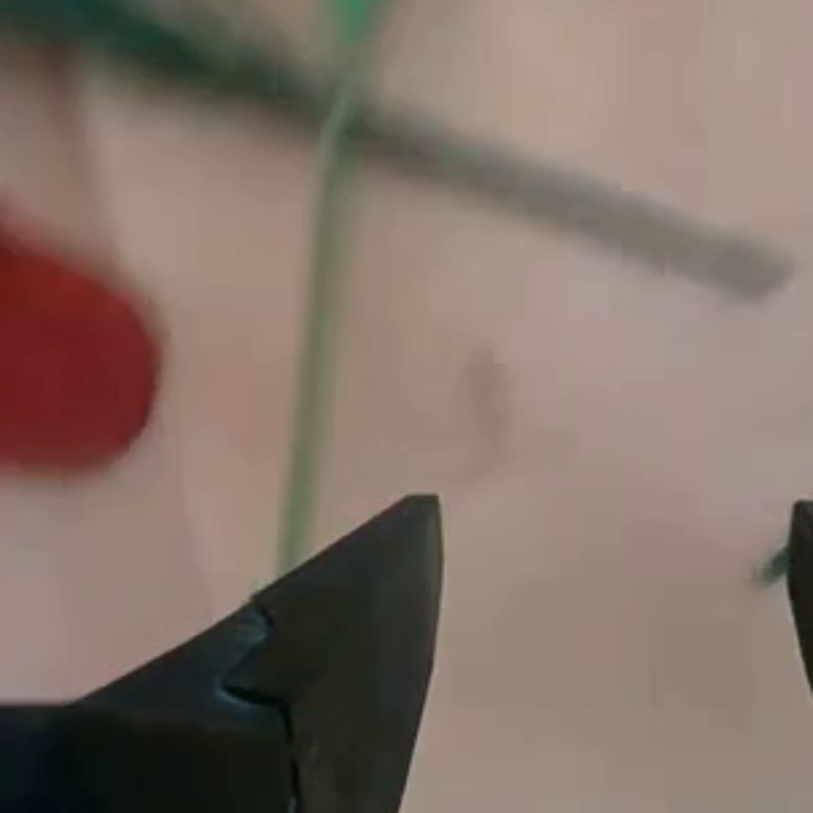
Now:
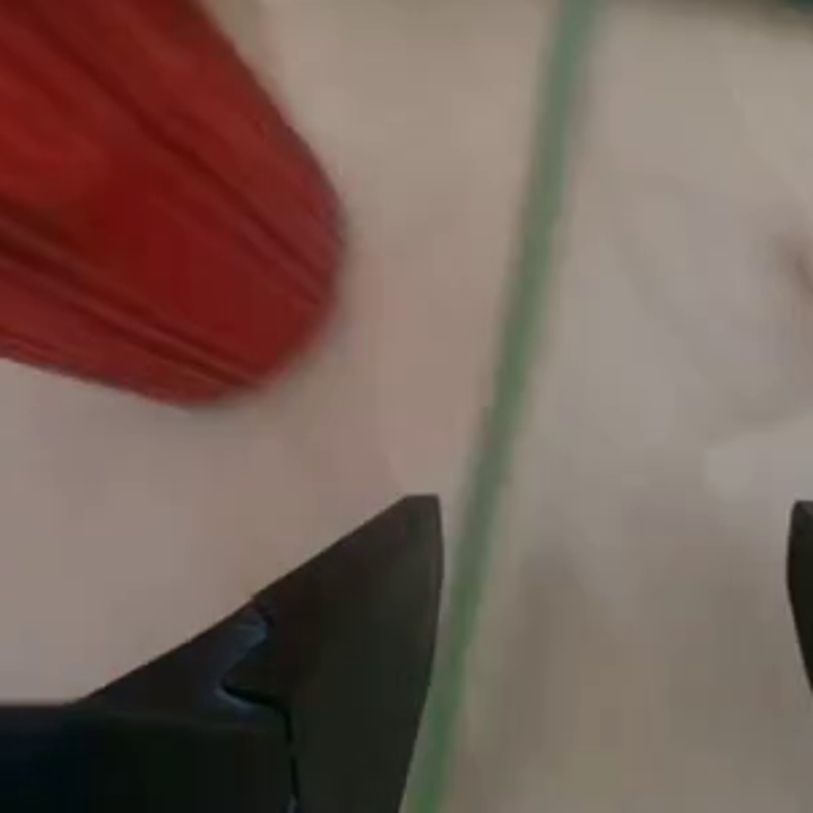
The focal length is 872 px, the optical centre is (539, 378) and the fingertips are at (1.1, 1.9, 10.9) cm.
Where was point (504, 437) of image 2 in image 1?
[303, 508]
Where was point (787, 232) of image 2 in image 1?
[489, 357]
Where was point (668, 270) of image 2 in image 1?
[407, 384]
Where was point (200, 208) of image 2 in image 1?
[49, 331]
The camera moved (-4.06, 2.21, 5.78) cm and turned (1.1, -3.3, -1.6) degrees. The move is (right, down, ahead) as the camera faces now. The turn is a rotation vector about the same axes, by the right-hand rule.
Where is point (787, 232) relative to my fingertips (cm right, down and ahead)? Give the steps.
In image 1: (489, 357)
Lens distortion: small
Without the rotation = (489, 357) rotated by (-1.1, 3.3, 1.6) degrees = (540, 373)
Parallax in x = 540 - 787 = -247 px
Pixels from centre = 540 - 539 = 1 px
Depth = (focal length * move right - pixels from centre * move ahead) / parallax = (872 * (-4.06) - 1 * 5.78) / (-247) = (-3540.32 - 5.78) / (-247) = -3546.1 / (-247) = 14.4 cm
Right of the camera = (x - centre x) * depth / focal length = (787 - 539) * 14.4 / 872 = 4.1 cm
Down from the camera = (y - centre y) * depth / focal length = (232 - 378) * 14.4 / 872 = -2.4 cm
Offset = (right, down, depth) - fingertips = (4.1, -2.4, 14.4) - (1.1, 1.9, 10.9) = (3.0, -4.3, 3.5) cm
If I closed now, would that point be between the fingertips? no
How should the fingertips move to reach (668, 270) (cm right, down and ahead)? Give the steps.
In image 1: (407, 384)
Lens distortion: small
Without the rotation = (407, 384) rotated by (-1.1, 3.3, 1.6) degrees = (458, 398)
Parallax in x = 458 - 668 = -210 px
Pixels from centre = 458 - 539 = -81 px
Depth = (focal length * move right - pixels from centre * move ahead) / parallax = (872 * (-4.06) - (-81) * 5.78) / (-210) = (-3540.32 - (-468.18)) / (-210) = -3072.14 / (-210) = 14.6 cm
Right of the camera = (x - centre x) * depth / focal length = (668 - 539) * 14.6 / 872 = 2.2 cm
Down from the camera = (y - centre y) * depth / focal length = (270 - 378) * 14.6 / 872 = -1.8 cm
Offset = (right, down, depth) - fingertips = (2.2, -1.8, 14.6) - (1.1, 1.9, 10.9) = (1.1, -3.7, 3.7) cm
If I closed now, would that point be between the fingertips? no
